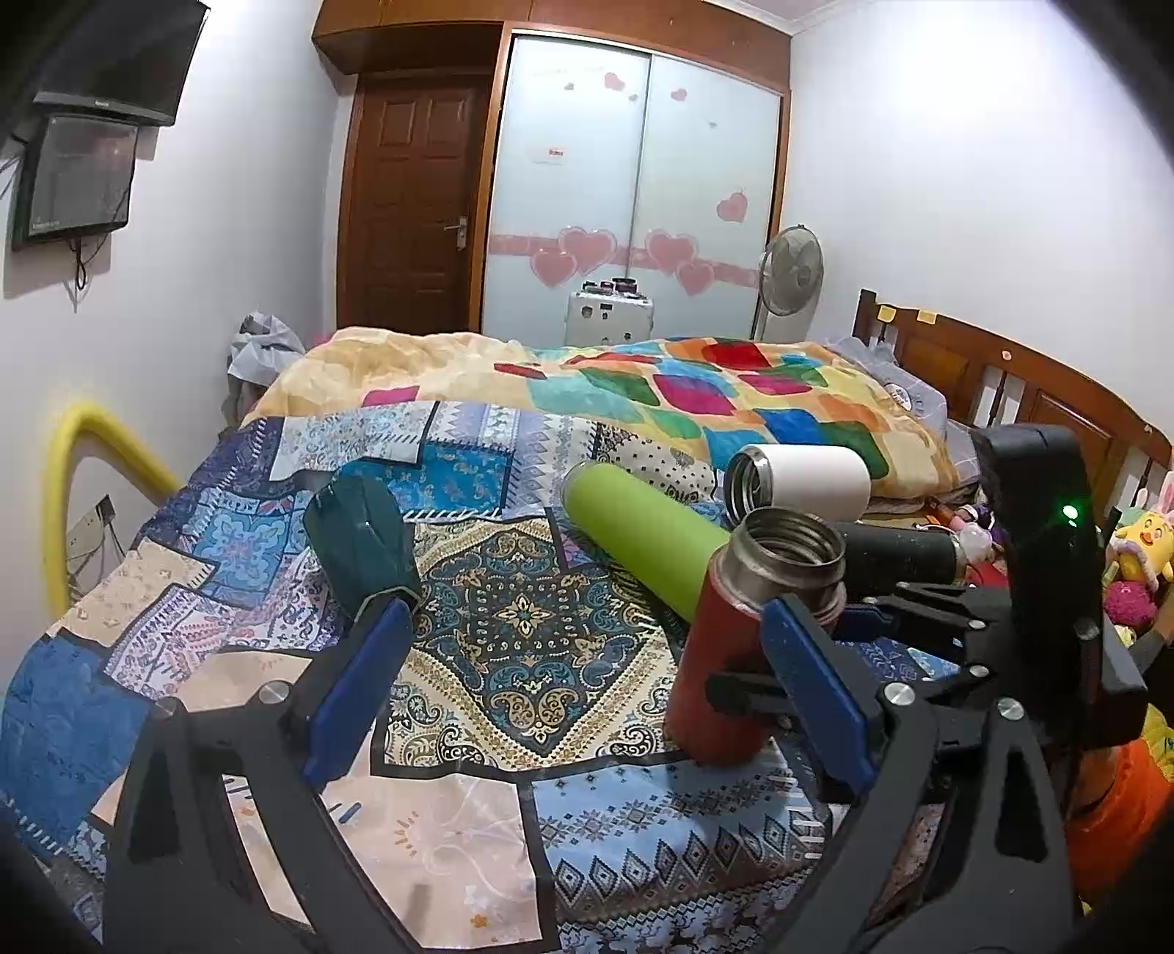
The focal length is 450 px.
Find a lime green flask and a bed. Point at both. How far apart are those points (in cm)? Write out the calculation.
Lime green flask: at (646, 536), depth ≈ 30.0 cm
Bed: at (221, 661), depth ≈ 19.4 cm
Offset across the image ≈ 28.0 cm
Depth offset = 30.0 - 19.4 = 10.6 cm
Total distance = √(offset across the image² + depth offset²) = √(28.0² + 10.6²) = 29.9 cm
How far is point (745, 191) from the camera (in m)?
1.938
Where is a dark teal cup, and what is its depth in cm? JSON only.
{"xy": [364, 544], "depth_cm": 24.8}
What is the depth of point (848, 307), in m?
1.633
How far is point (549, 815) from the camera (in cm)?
15.8
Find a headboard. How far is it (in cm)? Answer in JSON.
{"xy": [952, 356], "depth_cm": 110.7}
